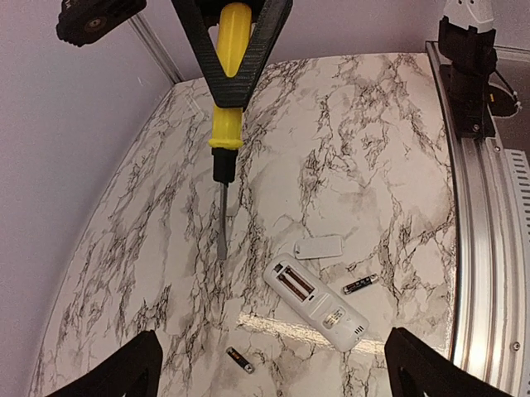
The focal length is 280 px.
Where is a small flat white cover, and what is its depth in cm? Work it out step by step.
Pixel: (319, 247)
Edges: (294, 250), (341, 245)
Apparent span = sqrt((341 - 294)^2 + (250 - 245)^2) = 47 px
Physical span: about 6.0 cm
Distance from the camera = focal length * physical span / apparent span = 280 * 6.0 / 47 = 35.7 cm
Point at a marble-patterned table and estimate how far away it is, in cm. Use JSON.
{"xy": [373, 124], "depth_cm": 42.3}
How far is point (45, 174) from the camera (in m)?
0.477
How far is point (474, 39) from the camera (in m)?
0.255
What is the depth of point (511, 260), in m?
0.243
